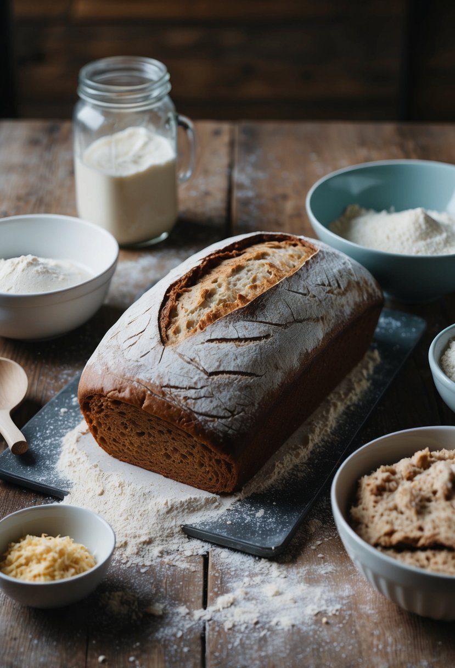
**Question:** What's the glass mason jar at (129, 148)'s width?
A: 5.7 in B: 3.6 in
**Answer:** B

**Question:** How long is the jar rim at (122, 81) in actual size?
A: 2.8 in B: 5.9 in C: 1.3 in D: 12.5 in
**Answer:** A

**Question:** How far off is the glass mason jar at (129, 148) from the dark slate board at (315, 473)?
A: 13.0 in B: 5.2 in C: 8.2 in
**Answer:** A

